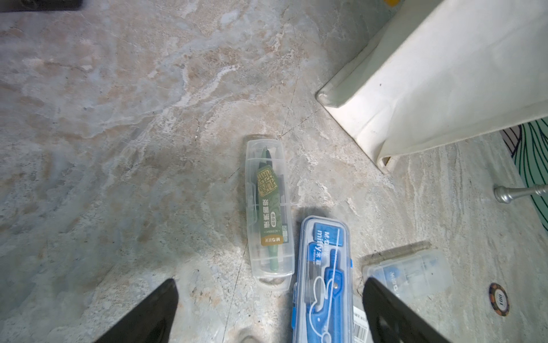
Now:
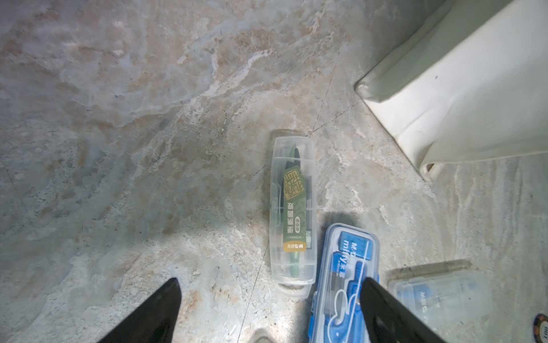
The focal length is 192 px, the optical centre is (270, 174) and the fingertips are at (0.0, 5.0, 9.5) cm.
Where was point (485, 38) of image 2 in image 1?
[410, 50]
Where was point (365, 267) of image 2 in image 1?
[338, 253]
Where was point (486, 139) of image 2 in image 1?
[424, 132]
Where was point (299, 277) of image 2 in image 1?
[279, 271]
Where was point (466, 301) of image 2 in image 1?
[430, 276]
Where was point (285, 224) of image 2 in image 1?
[261, 219]
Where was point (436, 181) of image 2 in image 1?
[393, 174]
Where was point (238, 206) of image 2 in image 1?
[215, 208]
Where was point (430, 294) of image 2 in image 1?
[398, 274]
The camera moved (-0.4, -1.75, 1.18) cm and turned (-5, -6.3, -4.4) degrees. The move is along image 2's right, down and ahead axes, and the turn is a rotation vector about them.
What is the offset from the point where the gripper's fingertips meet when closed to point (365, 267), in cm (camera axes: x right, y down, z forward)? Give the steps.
Match in image 1: (338, 253)
Lens distortion: small
With the camera's turn undone = (338, 253) rotated by (5, 6.3, 4.4) degrees = (354, 243)
Parallax in y = 243 - 267 = -24 px
Pixels from centre = 243 - 174 = 69 px
Depth = (focal length × move down - pixels from centre × move ahead) / parallax = (192 × (-1.75) - 69 × 1.18) / (-24) = (-336 - 81.42) / (-24) = -417.42 / (-24) = 17.4 cm
Right of the camera ≈ 8.6 cm
Down from the camera ≈ 7.8 cm
From the fingertips = (right, down, depth) - fingertips = (8.6, 7.8, 17.4) - (0.0, 5.0, 9.5) = (8.6, 2.8, 7.9) cm
Is that point where the fingertips would close? no
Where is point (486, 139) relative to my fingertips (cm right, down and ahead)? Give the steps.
Match in image 1: (424, 132)
Lens distortion: small, but non-square pixels can throw off triangulation
Estimated depth ≈ 18.1 cm
Right of the camera = (x - centre x) × depth / focal length = (486 - 270) × 18.1 / 192 = 20.4 cm
Down from the camera = (y - centre y) × depth / focal length = (139 - 174) × 18.1 / 192 = -3.3 cm
From the fingertips = (right, down, depth) - fingertips = (20.4, -3.3, 18.1) - (0.0, 5.0, 9.5) = (20.4, -8.3, 8.6) cm
Is that point where the fingertips would close? no
